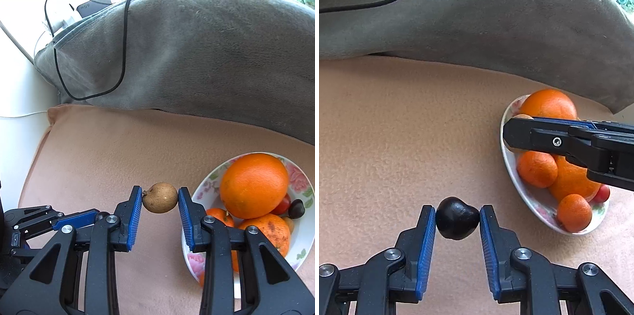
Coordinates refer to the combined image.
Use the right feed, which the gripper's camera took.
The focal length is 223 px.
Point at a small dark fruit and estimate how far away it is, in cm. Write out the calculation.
Position in the image: (457, 219)
Edge pixels: (436, 209), (473, 231)
Span in the image = √((473 − 436)² + (231 − 209)²) = 43 px
True span ≈ 2.3 cm
Depth = focal length × true span ÷ span in the image = 223 × 2.3 ÷ 43 = 11.9 cm
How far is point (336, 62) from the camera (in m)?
0.209
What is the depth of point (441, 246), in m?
0.173
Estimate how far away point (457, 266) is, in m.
0.168
